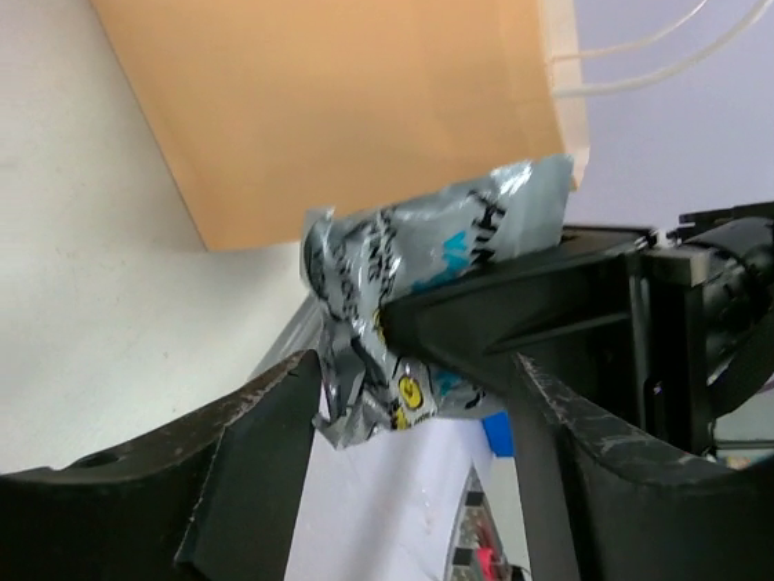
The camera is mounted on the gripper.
1. I wonder which is closer to the gripper fingertips, the tan bag at [298, 89] or the packet at [366, 258]. Return JSON.
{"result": "packet"}
